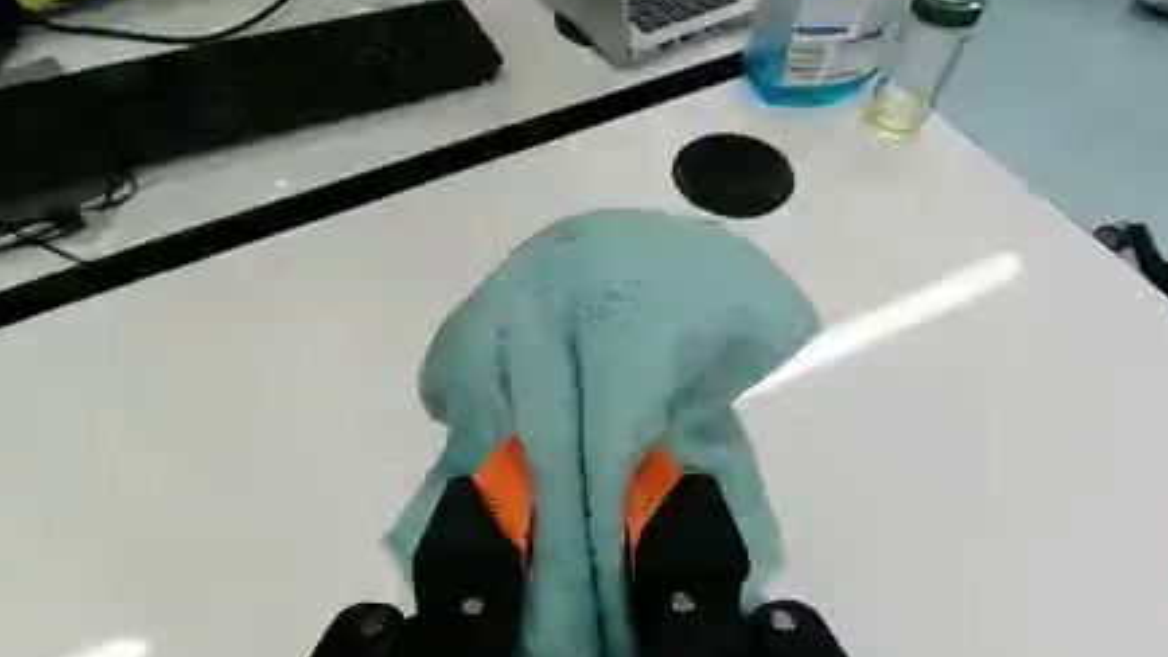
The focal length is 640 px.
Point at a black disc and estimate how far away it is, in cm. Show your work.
Location: (736, 176)
Endpoints: (674, 175), (792, 175)
Apparent span = 792 - 674 = 118 px
True span ≈ 8.9 cm
Depth = focal length * true span / apparent span = 640 * 8.9 / 118 = 48.3 cm
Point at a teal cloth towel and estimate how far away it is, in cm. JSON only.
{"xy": [612, 343], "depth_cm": 14.1}
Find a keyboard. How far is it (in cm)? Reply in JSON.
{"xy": [1, 149], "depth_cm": 45.4}
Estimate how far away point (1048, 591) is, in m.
0.319
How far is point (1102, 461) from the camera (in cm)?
35.6
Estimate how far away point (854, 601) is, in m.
0.317
